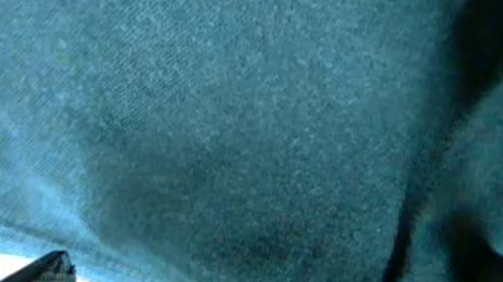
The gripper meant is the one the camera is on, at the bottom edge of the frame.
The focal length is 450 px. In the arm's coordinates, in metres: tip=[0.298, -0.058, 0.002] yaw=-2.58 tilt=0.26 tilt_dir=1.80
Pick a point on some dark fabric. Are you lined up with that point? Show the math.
Dark fabric: pixel (235, 66)
Where the gripper would land: (276, 232)
Offset right in the picture ≈ -0.007 m
Offset up in the picture ≈ 0.045 m
Picture right, in the arm's axes = (cos(yaw), sin(yaw)) = (cos(-2.58), sin(-2.58)) = (-0.846, -0.533)
Picture up, in the arm's axes = (-sin(yaw), cos(yaw)) = (0.533, -0.846)
Move = offset right × picture right + offset up × picture up = -0.007 × (-0.846, -0.533) + 0.045 × (0.533, -0.846) = (0.030, -0.034) m
Target = tip + move = (0.298, -0.058) + (0.030, -0.034) = (0.328, -0.092) m
Length of the move = √(0.030² + (-0.034)²) = 0.045 m
Lined up (within 0.02 m)? 0.045 ≥ 0.02, so no
